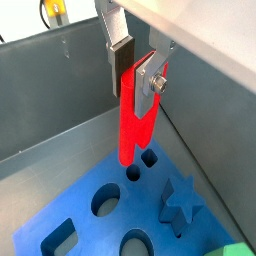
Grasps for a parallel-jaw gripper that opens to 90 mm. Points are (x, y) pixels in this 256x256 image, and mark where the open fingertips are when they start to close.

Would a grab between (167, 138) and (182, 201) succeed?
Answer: No

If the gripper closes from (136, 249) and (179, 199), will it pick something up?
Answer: No

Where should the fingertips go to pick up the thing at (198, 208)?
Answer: [[156, 183], [198, 233]]

